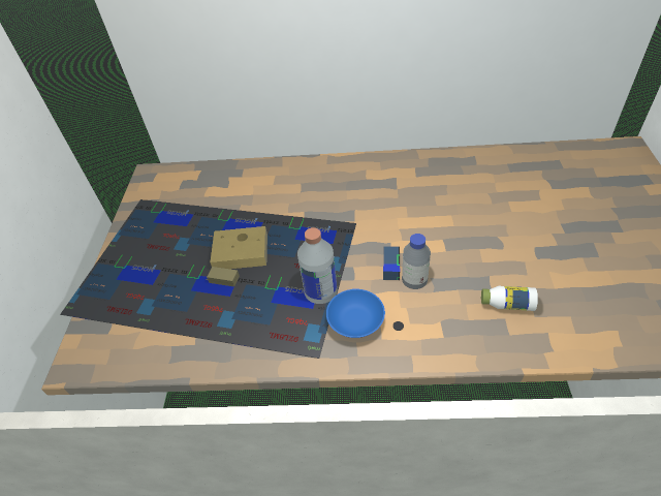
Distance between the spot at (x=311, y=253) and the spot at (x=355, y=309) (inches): 6.3
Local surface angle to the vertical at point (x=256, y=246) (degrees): 90
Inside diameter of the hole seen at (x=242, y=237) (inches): 1.0
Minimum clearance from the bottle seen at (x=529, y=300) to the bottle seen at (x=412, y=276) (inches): 4.3
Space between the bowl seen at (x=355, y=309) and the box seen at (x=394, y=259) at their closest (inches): 2.3
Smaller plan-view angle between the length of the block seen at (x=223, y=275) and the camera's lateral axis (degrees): 14
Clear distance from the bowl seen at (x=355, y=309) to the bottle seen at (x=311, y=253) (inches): 0.6
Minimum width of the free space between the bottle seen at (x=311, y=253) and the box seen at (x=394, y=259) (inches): 3.9
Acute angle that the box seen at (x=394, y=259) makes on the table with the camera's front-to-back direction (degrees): 9
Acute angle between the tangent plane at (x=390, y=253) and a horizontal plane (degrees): 0
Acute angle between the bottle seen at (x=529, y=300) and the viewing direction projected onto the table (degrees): 78
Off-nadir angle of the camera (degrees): 43
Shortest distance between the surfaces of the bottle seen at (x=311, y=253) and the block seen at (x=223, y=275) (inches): 5.9
